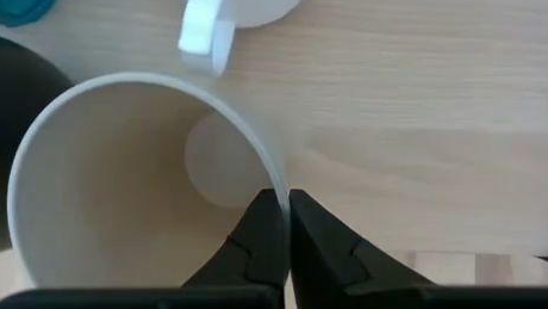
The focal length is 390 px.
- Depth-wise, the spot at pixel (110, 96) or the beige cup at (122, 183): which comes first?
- The spot at pixel (110, 96) sits closer.
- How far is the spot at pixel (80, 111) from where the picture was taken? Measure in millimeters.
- Close to 102 millimeters.
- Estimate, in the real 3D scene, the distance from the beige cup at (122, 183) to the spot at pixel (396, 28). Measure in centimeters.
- Looks like 18.2 centimeters.
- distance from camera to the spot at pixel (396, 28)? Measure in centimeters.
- It's about 23.3 centimeters away.
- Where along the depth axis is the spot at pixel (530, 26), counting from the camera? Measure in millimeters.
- Somewhere near 235 millimeters.
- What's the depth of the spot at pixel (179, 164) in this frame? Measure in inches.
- 6.6 inches, roughly.
